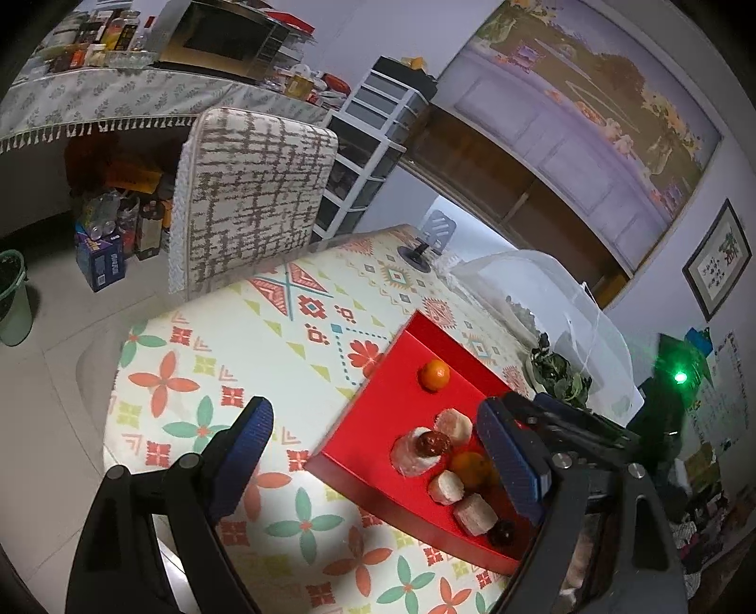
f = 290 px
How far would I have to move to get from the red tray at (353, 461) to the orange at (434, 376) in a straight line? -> 13.3 cm
